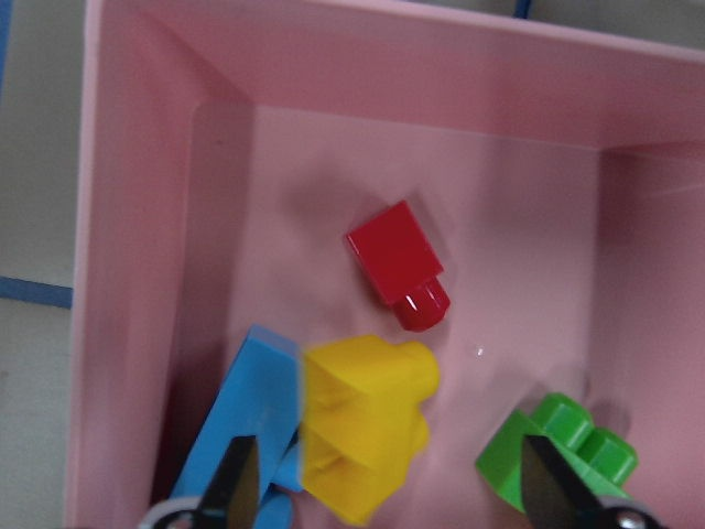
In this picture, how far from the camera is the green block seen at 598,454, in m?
about 0.256 m
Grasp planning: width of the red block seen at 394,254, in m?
about 0.032 m
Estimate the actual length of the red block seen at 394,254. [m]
about 0.059 m
